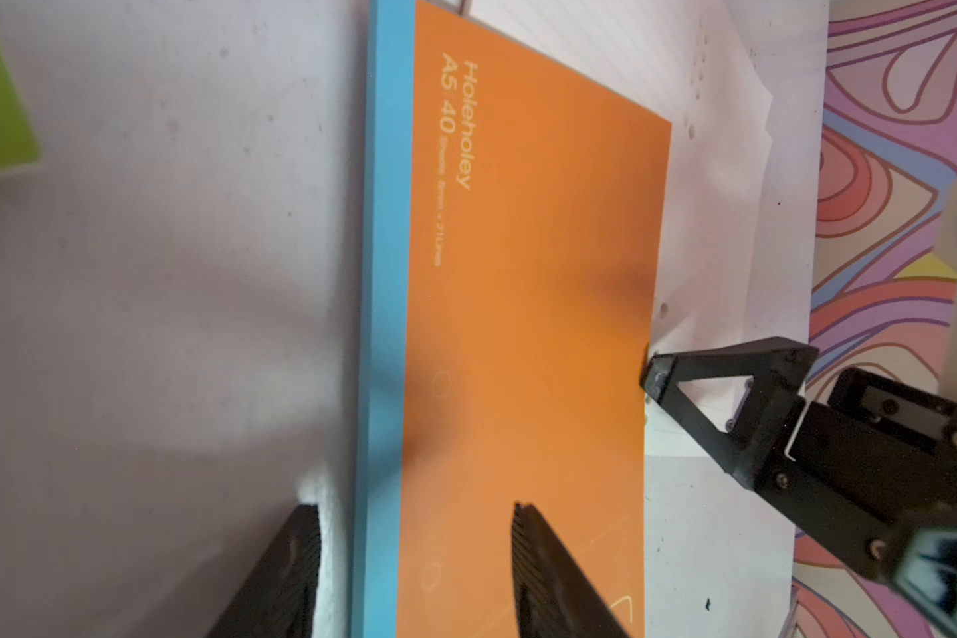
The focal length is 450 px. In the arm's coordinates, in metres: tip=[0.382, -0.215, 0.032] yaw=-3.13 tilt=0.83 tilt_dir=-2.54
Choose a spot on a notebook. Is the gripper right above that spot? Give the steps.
Notebook: at (513, 161)
Spot straight below the gripper: (375, 506)
Gap right in the image ~ 0.048 m
Gap up in the image ~ 0.081 m
Image right, in the arm's axes = (cos(yaw), sin(yaw)) = (cos(-3.13), sin(-3.13)) = (-1.000, -0.012)
Image up, in the arm's axes = (-sin(yaw), cos(yaw)) = (0.012, -1.000)
Move = gap right * image right + gap up * image up = 0.048 * (-1.000, -0.012) + 0.081 * (0.012, -1.000) = (-0.047, -0.082) m
Target = tip + move = (0.382, -0.215) + (-0.047, -0.082) = (0.335, -0.297) m
Length of the move = sqrt((-0.047)**2 + (-0.082)**2) = 0.095 m
Lined up (within 0.02 m)? 0.095 >= 0.02, so no
